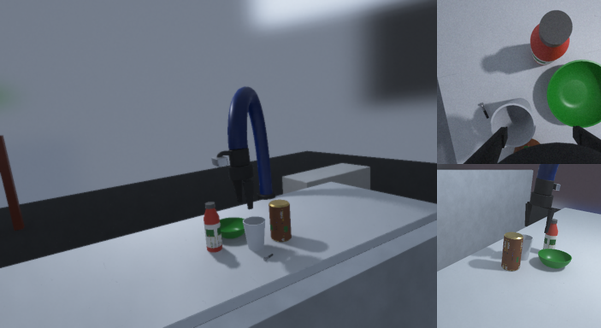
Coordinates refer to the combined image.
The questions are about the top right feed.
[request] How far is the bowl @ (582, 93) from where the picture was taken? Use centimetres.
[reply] 24.9 centimetres
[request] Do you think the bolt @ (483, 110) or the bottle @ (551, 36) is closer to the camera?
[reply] The bottle
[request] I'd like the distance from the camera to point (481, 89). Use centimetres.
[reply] 28.2 centimetres
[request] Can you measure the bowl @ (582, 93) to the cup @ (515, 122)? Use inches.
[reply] 6.0 inches
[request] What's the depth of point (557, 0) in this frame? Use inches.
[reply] 9.7 inches
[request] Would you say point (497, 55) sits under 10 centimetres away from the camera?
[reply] No
